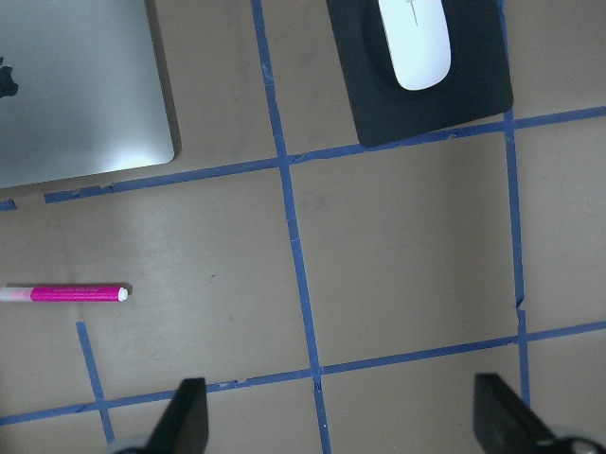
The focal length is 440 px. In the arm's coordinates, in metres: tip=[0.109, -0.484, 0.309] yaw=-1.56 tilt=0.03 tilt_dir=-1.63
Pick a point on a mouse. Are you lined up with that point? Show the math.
Mouse: pixel (415, 26)
Where the gripper would land: (309, 247)
Gap right in the picture ≈ 0.106 m
Gap up in the picture ≈ 0.218 m
Picture right, in the arm's axes = (cos(yaw), sin(yaw)) = (cos(-1.56), sin(-1.56)) = (0.011, -1.000)
Picture up, in the arm's axes = (-sin(yaw), cos(yaw)) = (1.000, 0.011)
Move = gap right × picture right + gap up × picture up = 0.106 × (0.011, -1.000) + 0.218 × (1.000, 0.011) = (0.219, -0.104) m
New position = tip + move = (0.109, -0.484) + (0.219, -0.104) = (0.328, -0.588) m
Distance to move = √(0.219² + (-0.104)²) = 0.242 m
Lined up (within 0.02 m)? 0.242 ≥ 0.02, so no
